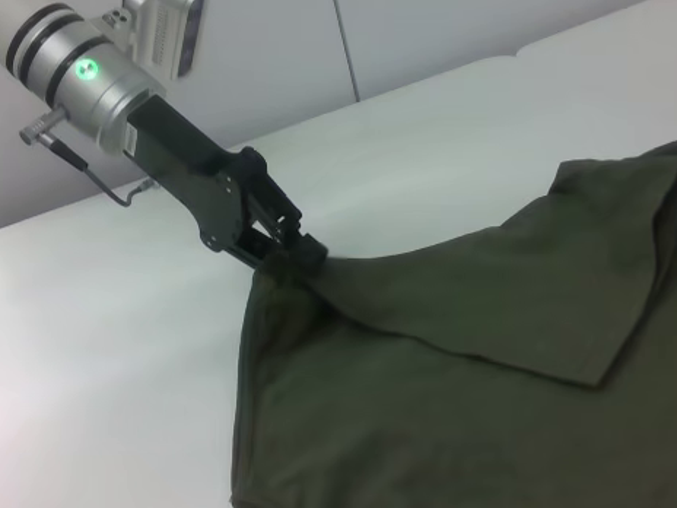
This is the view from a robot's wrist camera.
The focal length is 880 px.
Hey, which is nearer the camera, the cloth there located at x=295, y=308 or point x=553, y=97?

the cloth there located at x=295, y=308

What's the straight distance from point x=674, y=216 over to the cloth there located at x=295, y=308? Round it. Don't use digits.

twenty-four centimetres

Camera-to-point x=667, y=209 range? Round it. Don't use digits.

fifty-four centimetres

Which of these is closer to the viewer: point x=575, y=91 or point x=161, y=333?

point x=161, y=333

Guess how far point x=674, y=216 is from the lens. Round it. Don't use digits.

fifty-four centimetres

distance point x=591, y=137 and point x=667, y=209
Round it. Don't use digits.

seventeen centimetres

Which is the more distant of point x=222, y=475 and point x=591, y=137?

point x=591, y=137

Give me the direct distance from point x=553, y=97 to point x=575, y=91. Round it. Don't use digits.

two centimetres

